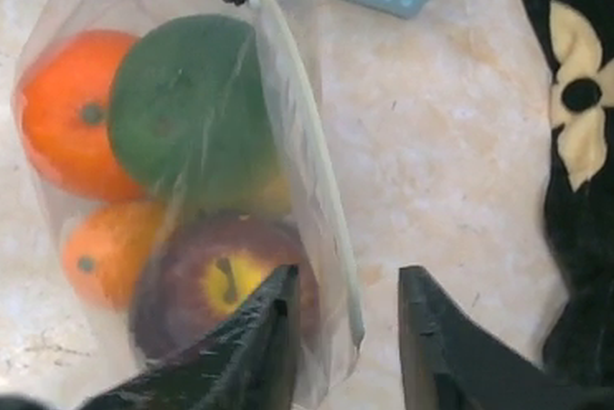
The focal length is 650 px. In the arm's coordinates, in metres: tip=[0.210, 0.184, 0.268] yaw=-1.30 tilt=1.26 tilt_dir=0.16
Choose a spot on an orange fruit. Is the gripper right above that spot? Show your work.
Orange fruit: pixel (63, 93)
Spot straight below the gripper: (208, 364)
Offset right in the image ≈ -0.085 m
Offset up in the image ≈ 0.099 m
Image right, in the arm's axes = (cos(yaw), sin(yaw)) = (cos(-1.30), sin(-1.30)) = (0.267, -0.964)
Image up, in the arm's axes = (-sin(yaw), cos(yaw)) = (0.964, 0.267)
Move = offset right * image right + offset up * image up = -0.085 * (0.267, -0.964) + 0.099 * (0.964, 0.267) = (0.073, 0.108) m
Target = tip + move = (0.210, 0.184) + (0.073, 0.108) = (0.283, 0.292) m
Length of the move = sqrt(0.073^2 + 0.108^2) = 0.130 m
Lined up (within 0.02 m)? 0.130 >= 0.02, so no
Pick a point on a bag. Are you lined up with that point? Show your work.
Bag: pixel (165, 101)
Spot straight below the gripper: (208, 364)
Offset right in the image ≈ -0.043 m
Offset up in the image ≈ 0.079 m
Image right, in the arm's axes = (cos(yaw), sin(yaw)) = (cos(-1.30), sin(-1.30)) = (0.267, -0.964)
Image up, in the arm's axes = (-sin(yaw), cos(yaw)) = (0.964, 0.267)
Move = offset right * image right + offset up * image up = -0.043 * (0.267, -0.964) + 0.079 * (0.964, 0.267) = (0.065, 0.063) m
Target = tip + move = (0.210, 0.184) + (0.065, 0.063) = (0.275, 0.247) m
Length of the move = sqrt(0.065^2 + 0.063^2) = 0.091 m
Lined up (within 0.02 m)? 0.091 >= 0.02, so no
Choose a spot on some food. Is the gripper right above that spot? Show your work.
Food: pixel (218, 278)
Spot straight below the gripper: (208, 364)
Offset right in the image ≈ -0.016 m
Offset up in the image ≈ 0.019 m
Image right, in the arm's axes = (cos(yaw), sin(yaw)) = (cos(-1.30), sin(-1.30)) = (0.267, -0.964)
Image up, in the arm's axes = (-sin(yaw), cos(yaw)) = (0.964, 0.267)
Move = offset right * image right + offset up * image up = -0.016 * (0.267, -0.964) + 0.019 * (0.964, 0.267) = (0.014, 0.020) m
Target = tip + move = (0.210, 0.184) + (0.014, 0.020) = (0.224, 0.204) m
Length of the move = sqrt(0.014^2 + 0.020^2) = 0.024 m
Lined up (within 0.02 m)? 0.024 >= 0.02, so no
